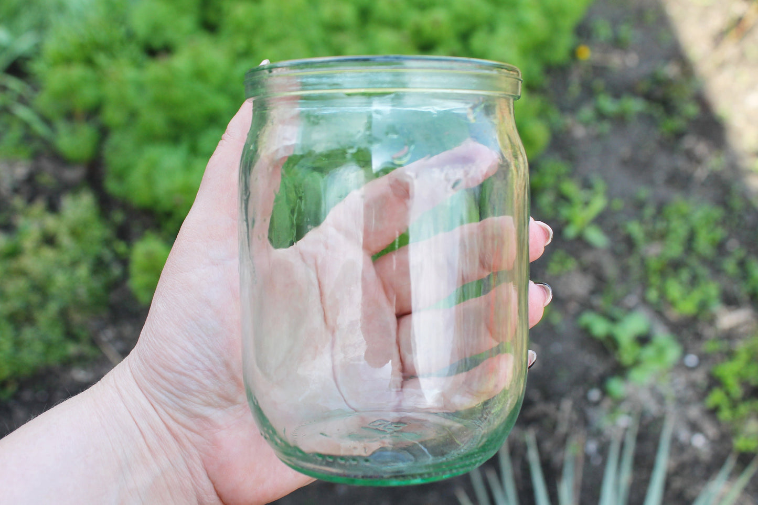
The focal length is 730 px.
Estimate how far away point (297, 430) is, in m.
0.213
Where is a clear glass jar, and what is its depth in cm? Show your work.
Position in the image: (385, 265)
Endpoints: (382, 56), (385, 484)
Apparent span = sqrt((385 - 382)**2 + (484 - 56)**2) = 428 px
Real span ~ 12.4 cm
Distance from the camera = focal length * real span / apparent span = 730 * 12.4 / 428 = 21.1 cm
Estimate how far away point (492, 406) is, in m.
0.218
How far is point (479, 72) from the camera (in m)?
0.195
